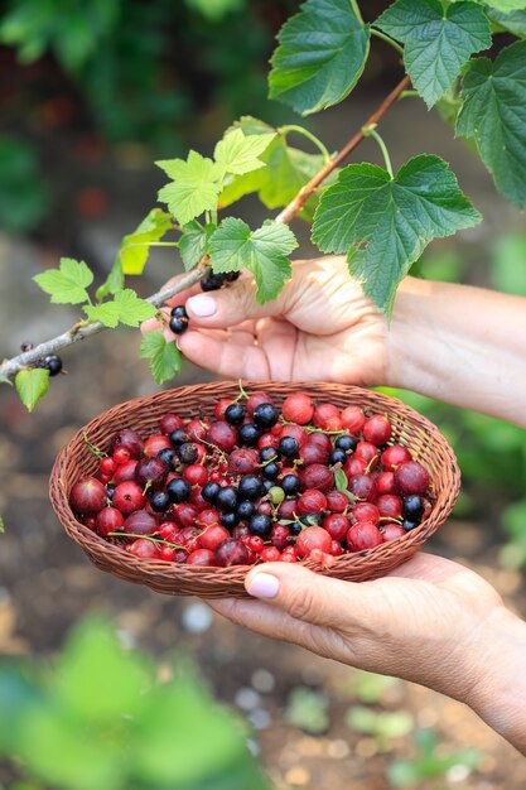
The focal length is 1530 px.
(1) the green leaf at (390, 220) broader than 1.2 in
Solution: yes
(2) Estimate the camera's range to the green leaf at (390, 220). Use inches. Leave out the unit.
Solution: 30.0
